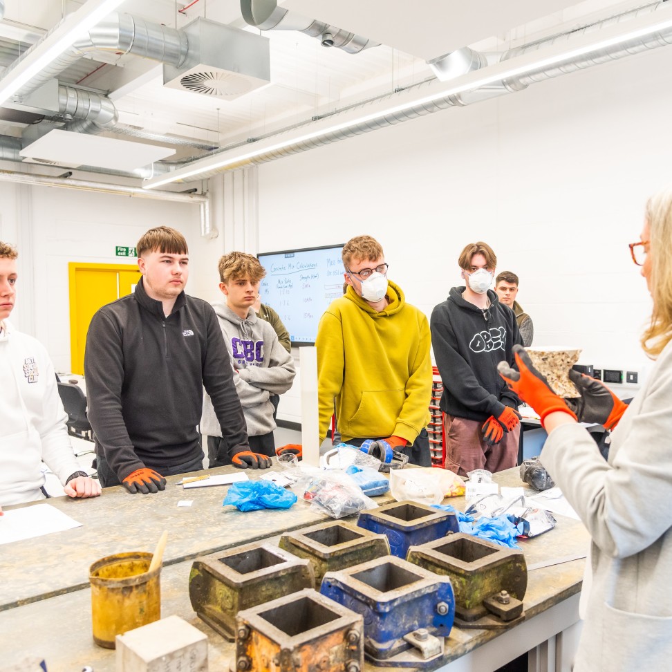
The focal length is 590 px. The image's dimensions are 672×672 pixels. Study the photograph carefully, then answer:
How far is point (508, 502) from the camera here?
1.68 m

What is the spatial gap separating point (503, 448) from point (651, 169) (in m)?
2.41

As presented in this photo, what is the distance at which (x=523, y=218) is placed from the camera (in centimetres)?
470

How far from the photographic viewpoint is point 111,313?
2078mm

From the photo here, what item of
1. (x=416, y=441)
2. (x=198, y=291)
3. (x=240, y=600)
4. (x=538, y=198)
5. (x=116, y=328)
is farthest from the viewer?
(x=198, y=291)

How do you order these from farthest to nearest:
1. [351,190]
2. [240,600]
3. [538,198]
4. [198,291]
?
1. [198,291]
2. [351,190]
3. [538,198]
4. [240,600]

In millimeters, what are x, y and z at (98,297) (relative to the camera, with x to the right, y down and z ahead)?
(-3091, -499, 7715)

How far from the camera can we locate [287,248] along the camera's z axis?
22.7ft

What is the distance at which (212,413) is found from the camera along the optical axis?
2775 mm

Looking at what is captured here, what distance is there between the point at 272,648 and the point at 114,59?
5266mm

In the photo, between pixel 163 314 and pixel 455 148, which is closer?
pixel 163 314

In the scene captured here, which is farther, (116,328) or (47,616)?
(116,328)

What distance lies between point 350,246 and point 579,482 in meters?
1.72

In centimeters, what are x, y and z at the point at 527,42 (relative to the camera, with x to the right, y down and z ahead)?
(145, -223, 450)

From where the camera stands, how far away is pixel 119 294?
796 cm

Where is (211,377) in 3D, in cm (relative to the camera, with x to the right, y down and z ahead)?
(-49, 16, 230)

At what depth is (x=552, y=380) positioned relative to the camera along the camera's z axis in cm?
119

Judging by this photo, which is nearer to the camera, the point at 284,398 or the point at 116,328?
the point at 116,328

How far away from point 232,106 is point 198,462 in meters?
5.01

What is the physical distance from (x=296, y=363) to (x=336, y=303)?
4151 millimetres

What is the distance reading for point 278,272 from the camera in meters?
6.90

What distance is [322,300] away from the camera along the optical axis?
21.1 ft

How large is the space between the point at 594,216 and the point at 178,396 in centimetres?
341
